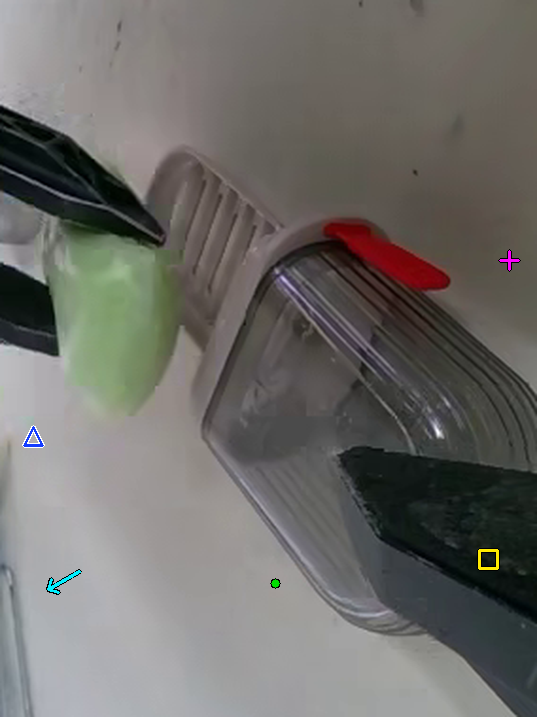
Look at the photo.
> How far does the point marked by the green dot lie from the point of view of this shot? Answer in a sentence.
The camera is 0.235 meters from the point marked by the green dot.
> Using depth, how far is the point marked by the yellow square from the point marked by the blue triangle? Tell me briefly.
Best guess: 0.356 meters.
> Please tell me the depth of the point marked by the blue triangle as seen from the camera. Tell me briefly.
About 0.393 meters.
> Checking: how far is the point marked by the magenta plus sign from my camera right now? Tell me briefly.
Depth: 0.162 meters.
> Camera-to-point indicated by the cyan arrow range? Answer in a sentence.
It's 0.383 meters away.
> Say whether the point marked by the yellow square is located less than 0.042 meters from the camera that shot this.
no
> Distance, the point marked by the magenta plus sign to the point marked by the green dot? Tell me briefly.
About 0.127 meters, straight-line.
